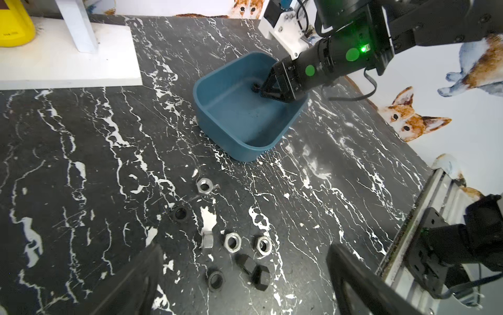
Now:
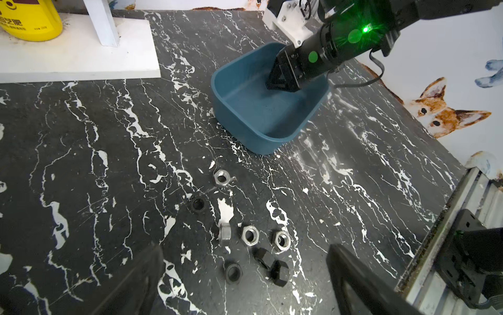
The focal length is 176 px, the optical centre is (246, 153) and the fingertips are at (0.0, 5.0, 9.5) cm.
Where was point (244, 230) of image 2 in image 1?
[226, 237]
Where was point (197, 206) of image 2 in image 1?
[179, 215]
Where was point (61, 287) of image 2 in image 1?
[34, 307]
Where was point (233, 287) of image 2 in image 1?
[216, 295]
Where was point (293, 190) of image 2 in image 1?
[275, 196]
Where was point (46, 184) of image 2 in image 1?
[17, 199]
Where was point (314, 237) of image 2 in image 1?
[294, 240]
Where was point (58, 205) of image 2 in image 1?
[30, 221]
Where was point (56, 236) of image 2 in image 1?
[28, 253]
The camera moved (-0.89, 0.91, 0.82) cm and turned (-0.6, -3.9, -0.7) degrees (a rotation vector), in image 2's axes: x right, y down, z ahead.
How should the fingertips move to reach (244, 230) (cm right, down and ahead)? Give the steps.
In image 1: (226, 237)
Lens distortion: small
With the camera's turn undone = (226, 237) rotated by (0.6, 3.9, 0.7) degrees = (237, 234)
Disparity in x = 237 - 244 = -7 px, too small to triangulate
Estimated depth ≈ 23.7 cm
Right of the camera ≈ -0.3 cm
Down from the camera ≈ 9.7 cm
Offset = (right, down, depth) - fingertips = (-0.3, 9.7, 23.7) - (0.0, 5.0, 9.5) = (-0.3, 4.7, 14.2) cm
Between the fingers? no
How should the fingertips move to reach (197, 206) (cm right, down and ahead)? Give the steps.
In image 1: (179, 215)
Lens distortion: small
With the camera's turn undone = (179, 215) rotated by (0.6, 3.9, 0.7) degrees = (192, 211)
Disparity in x = 192 - 197 = -5 px, too small to triangulate
Estimated depth ≈ 24.5 cm
Right of the camera ≈ -6.8 cm
Down from the camera ≈ 6.8 cm
Offset = (right, down, depth) - fingertips = (-6.8, 6.8, 24.5) - (0.0, 5.0, 9.5) = (-6.8, 1.8, 15.0) cm
Between the fingers? no
